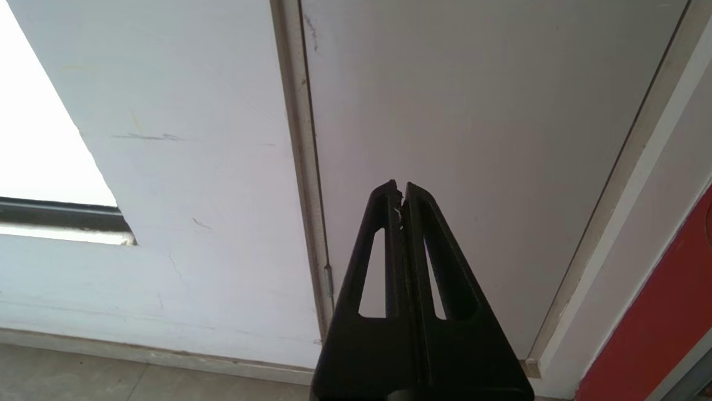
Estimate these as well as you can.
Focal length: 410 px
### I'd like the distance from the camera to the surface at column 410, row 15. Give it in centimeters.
Approx. 57.5 cm

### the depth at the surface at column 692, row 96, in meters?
Approx. 0.546 m

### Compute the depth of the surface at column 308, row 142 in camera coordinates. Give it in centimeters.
Approx. 73.1 cm

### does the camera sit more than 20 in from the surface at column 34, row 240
Yep

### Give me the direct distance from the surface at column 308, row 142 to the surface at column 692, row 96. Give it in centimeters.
Approx. 57.4 cm

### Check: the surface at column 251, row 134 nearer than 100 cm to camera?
Yep

